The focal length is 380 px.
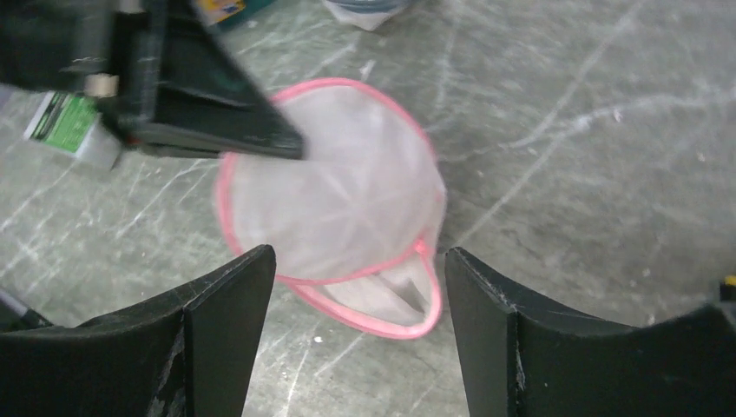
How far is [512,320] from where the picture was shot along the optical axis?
0.078 metres

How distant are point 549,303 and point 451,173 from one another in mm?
298

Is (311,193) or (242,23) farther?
(242,23)

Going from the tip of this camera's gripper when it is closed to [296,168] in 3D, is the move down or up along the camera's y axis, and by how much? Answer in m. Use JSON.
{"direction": "up", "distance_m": 0.042}

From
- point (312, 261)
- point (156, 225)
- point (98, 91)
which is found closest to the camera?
point (98, 91)

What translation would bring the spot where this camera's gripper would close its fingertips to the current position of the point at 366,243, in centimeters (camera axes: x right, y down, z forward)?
(0.0, 0.6, 10.3)

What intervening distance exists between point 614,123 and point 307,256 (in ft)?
1.030

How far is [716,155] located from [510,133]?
175mm

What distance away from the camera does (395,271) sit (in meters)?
0.337

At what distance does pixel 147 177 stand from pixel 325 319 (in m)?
0.286

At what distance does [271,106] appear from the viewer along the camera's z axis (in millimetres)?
208

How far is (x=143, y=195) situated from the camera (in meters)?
0.452

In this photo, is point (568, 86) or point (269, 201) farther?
point (568, 86)

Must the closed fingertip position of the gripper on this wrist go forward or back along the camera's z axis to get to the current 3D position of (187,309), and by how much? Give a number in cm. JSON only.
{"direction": "back", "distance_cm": 6.6}

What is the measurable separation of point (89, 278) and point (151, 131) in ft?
1.221

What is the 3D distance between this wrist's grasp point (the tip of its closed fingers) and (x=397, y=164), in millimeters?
101

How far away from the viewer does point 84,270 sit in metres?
0.443

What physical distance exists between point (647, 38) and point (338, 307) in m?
0.397

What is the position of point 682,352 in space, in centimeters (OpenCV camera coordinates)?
(3.3, 1.5, 3.9)

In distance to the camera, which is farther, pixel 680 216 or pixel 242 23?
pixel 242 23

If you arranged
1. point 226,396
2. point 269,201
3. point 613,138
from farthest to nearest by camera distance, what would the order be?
point 613,138
point 269,201
point 226,396

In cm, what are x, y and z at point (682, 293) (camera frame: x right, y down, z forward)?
(25.6, 7.2, 30.9)

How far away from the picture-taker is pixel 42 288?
0.448 meters

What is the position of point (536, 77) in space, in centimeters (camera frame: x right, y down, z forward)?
(16.6, -13.2, 38.4)

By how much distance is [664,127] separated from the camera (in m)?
0.345

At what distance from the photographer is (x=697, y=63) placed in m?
0.353

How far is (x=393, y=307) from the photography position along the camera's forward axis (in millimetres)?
334
